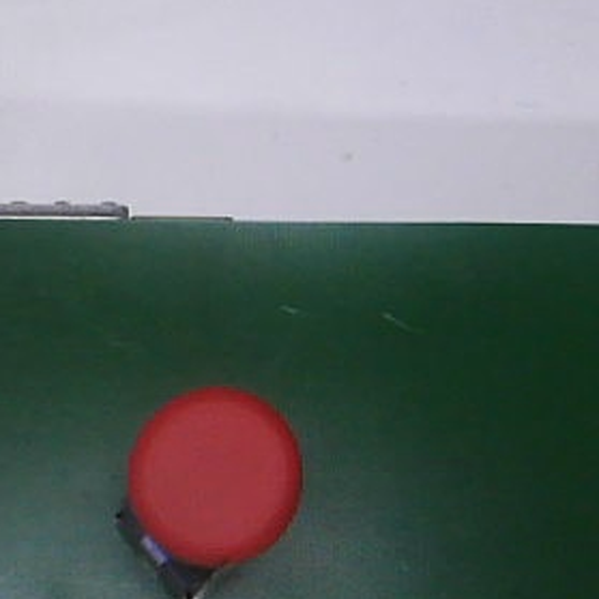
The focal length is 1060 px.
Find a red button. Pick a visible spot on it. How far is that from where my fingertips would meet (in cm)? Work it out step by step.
Where the fingertips would meet: at (290, 454), depth ≈ 11.6 cm
Red button: at (217, 484), depth ≈ 22.2 cm
Forward = object depth - fingertip depth = 22.2 - 11.6 = 10.6 cm
Right of the fingertips ≈ -1.6 cm
Down from the fingertips ≈ 3.6 cm
Distance = √(forward² + right² + down²) = √(10.6² + (-1.6)² + 3.6²) = 11.3 cm
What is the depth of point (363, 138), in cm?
43.0
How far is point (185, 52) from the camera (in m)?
0.438
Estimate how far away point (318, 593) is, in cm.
29.2
